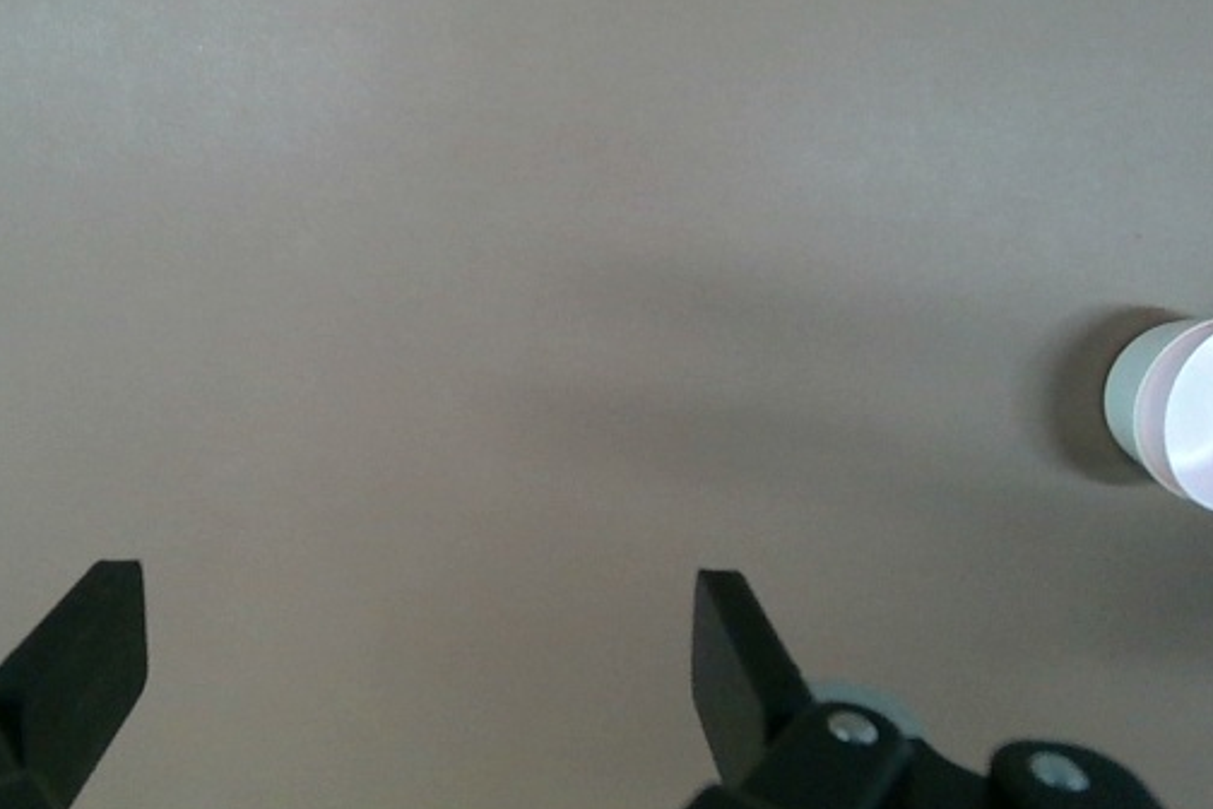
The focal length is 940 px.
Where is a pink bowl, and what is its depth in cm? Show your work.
Pixel: (1206, 417)
Opposite edges: (1172, 323), (1172, 492)
Size in the image = 492 - 323 = 169 px
Actual size: about 10.3 cm
Depth = focal length * actual size / size in the image = 940 * 10.3 / 169 = 57.3 cm
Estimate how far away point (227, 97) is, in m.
0.572
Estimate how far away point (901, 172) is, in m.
0.587
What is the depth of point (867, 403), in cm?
60.0
